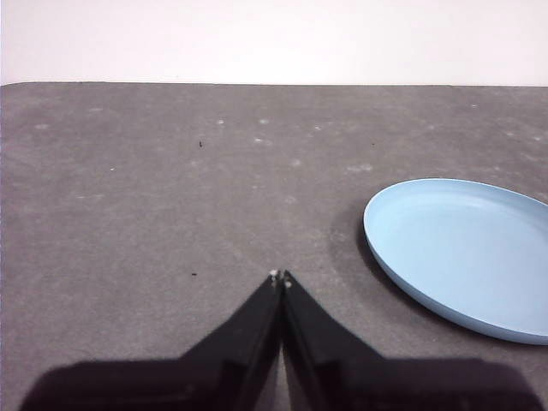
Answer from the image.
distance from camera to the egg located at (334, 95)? I don't see any egg in this image.
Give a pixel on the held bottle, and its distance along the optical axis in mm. I can't see the held bottle here.
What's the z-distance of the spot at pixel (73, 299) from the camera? 271 millimetres
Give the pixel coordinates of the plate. (462, 252)
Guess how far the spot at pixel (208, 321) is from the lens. 261 millimetres
